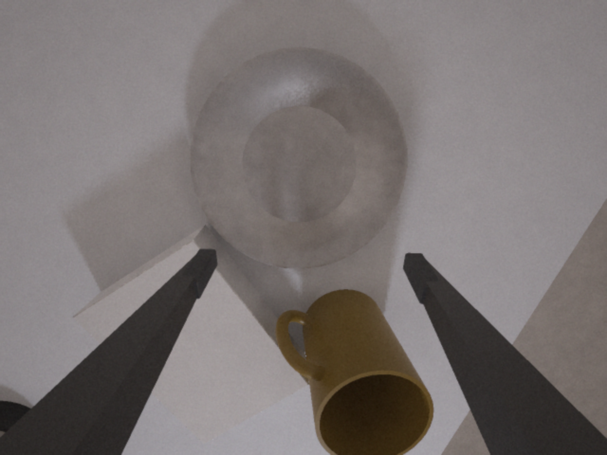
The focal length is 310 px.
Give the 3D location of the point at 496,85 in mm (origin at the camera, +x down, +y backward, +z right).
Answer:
(-117, -254, 160)

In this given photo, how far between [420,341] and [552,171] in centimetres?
20.5

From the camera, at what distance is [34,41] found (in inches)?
8.62

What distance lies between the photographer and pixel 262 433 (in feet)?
1.118

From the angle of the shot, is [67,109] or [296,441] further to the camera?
[296,441]

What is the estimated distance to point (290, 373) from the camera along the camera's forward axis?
270 millimetres

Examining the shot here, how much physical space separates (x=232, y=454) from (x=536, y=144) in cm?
44.3

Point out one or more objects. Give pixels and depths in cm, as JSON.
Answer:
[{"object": "box", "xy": [212, 343], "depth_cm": 25.5}, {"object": "mug", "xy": [349, 355], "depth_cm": 21.2}]

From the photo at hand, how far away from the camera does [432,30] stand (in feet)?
0.781

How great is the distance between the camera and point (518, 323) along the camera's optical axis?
1.069ft

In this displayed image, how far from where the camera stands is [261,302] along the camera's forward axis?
28.3cm

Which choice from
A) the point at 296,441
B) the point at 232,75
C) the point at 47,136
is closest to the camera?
the point at 232,75

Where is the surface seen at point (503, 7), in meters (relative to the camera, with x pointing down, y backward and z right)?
(-0.171, -0.237, 0.155)

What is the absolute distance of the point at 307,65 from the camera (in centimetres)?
22.2

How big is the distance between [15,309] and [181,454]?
0.742 feet

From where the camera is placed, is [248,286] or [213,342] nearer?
[213,342]

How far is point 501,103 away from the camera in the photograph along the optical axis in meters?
0.258

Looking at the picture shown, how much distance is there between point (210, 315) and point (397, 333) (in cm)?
19.0
